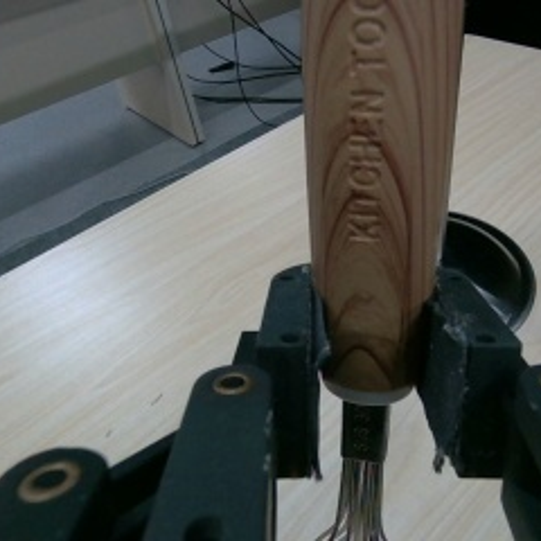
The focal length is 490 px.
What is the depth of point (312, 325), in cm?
8.7
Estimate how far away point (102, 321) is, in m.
0.358
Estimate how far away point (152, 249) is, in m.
0.411
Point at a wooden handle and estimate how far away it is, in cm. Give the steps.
Location: (384, 190)
Endpoints: (309, 202), (447, 202)
Size in pixels = 447 − 309 = 138 px
Physical size ≈ 2.5 cm
Distance from the camera = focal length × physical size / size in pixels = 490 × 2.5 / 138 = 8.9 cm
